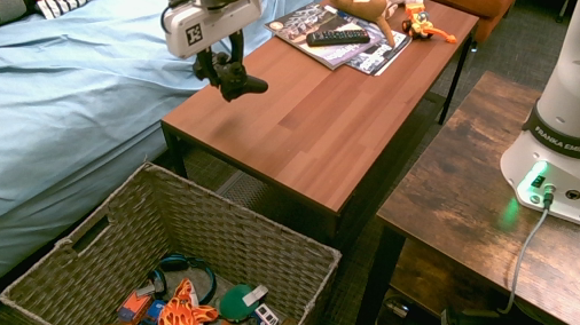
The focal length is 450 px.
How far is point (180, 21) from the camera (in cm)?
74.1
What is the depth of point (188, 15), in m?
0.75
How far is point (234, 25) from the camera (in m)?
0.84
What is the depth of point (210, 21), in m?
0.79
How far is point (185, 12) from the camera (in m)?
0.75
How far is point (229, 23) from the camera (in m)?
0.83
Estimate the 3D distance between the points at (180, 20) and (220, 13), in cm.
8.6
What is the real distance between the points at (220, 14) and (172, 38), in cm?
9.9
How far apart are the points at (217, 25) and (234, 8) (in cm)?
4.9
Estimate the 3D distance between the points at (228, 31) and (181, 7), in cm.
10.4
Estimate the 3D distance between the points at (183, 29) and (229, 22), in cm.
10.0
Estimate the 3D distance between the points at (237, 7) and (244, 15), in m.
0.02
